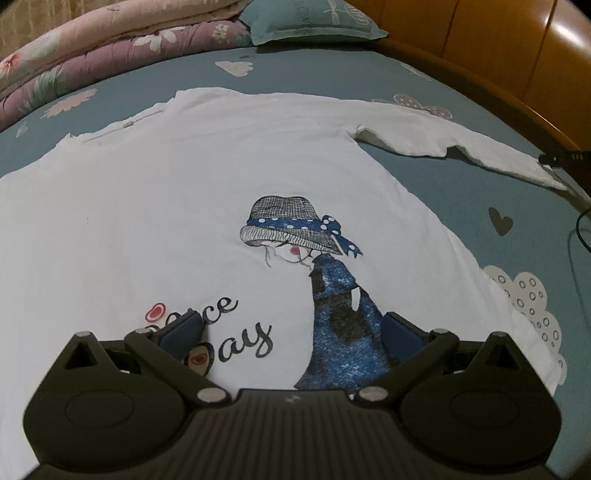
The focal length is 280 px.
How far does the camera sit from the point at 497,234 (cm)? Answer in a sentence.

The point at 497,234 is at a depth of 21.8 cm.

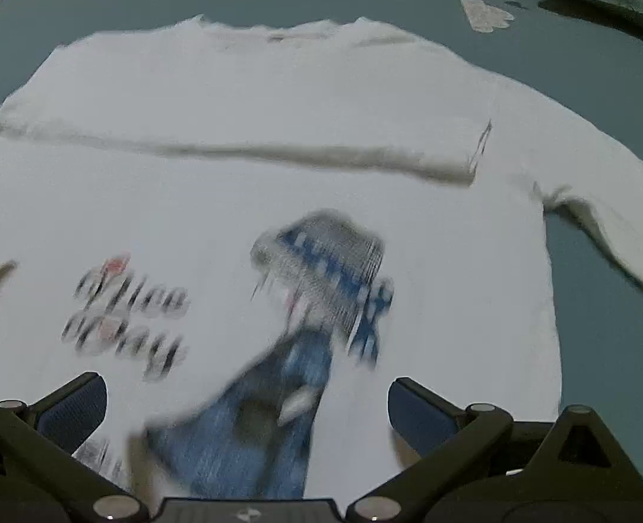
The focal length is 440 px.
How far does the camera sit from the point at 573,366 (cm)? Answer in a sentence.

The point at 573,366 is at a depth of 18.3 cm.

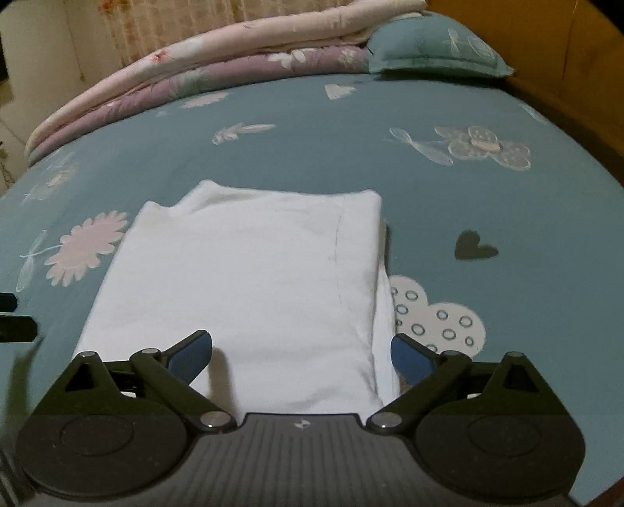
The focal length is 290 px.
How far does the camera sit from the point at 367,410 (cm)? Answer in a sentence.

The point at 367,410 is at a depth of 13.8 cm.

